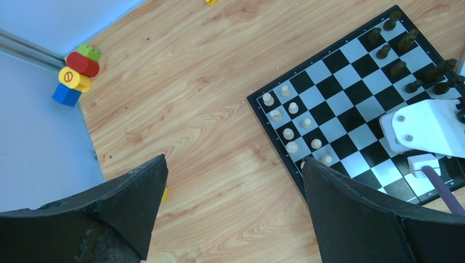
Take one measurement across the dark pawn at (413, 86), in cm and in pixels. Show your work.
True size ~ 2.5 cm
Opposite edges: (405, 90), (422, 83)
Apparent size = sqrt((422 - 405)**2 + (90 - 83)**2) = 18 px
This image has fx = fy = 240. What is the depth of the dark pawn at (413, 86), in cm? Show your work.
Distance = focal length * true size / apparent size = 240 * 2.5 / 18 = 33.3 cm
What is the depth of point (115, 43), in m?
0.535
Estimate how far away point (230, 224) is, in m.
0.422
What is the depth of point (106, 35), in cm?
54.5
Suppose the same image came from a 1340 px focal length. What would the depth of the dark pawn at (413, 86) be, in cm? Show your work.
Distance = focal length * true size / apparent size = 1340 * 2.5 / 18 = 186.1 cm
